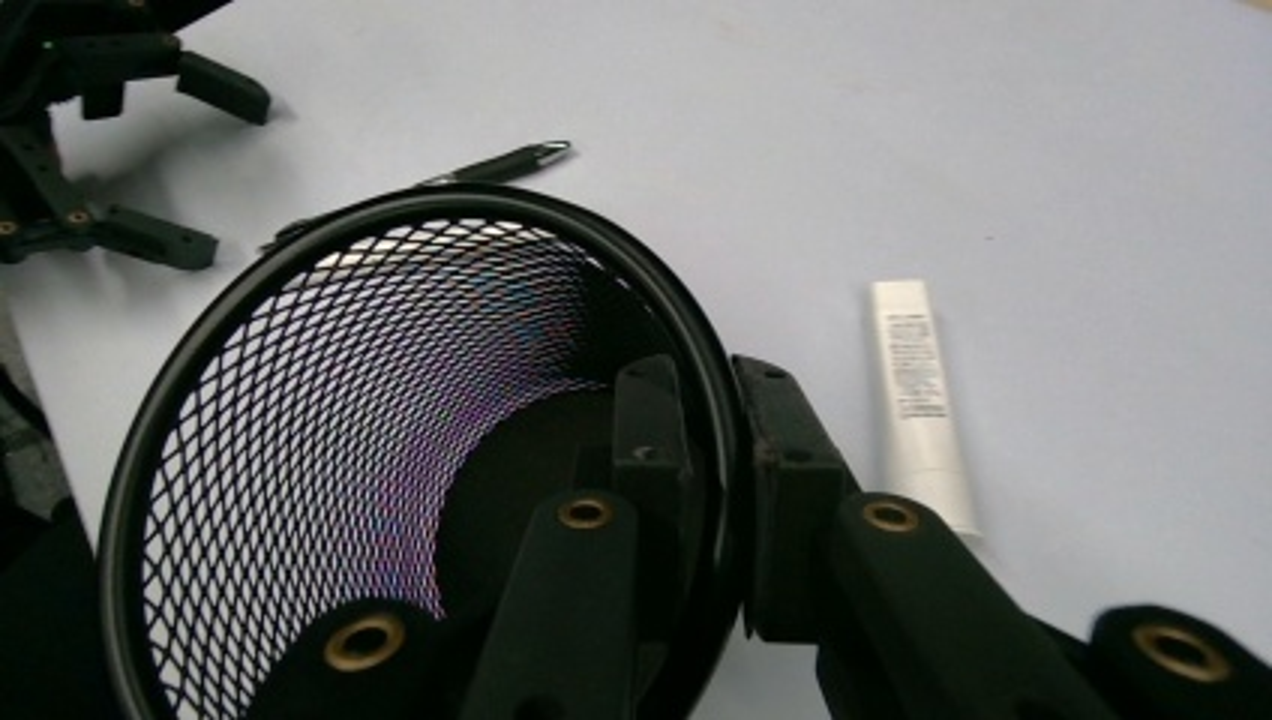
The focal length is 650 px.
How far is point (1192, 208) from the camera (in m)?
0.242
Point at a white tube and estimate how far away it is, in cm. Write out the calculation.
Pixel: (925, 475)
Endpoints: (887, 417), (948, 404)
Span in pixels = √((948 − 887)² + (417 − 404)²) = 62 px
Physical span ≈ 1.9 cm
Distance from the camera = focal length × physical span / span in pixels = 650 × 1.9 / 62 = 19.9 cm
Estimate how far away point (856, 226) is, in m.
0.261
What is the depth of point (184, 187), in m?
0.335
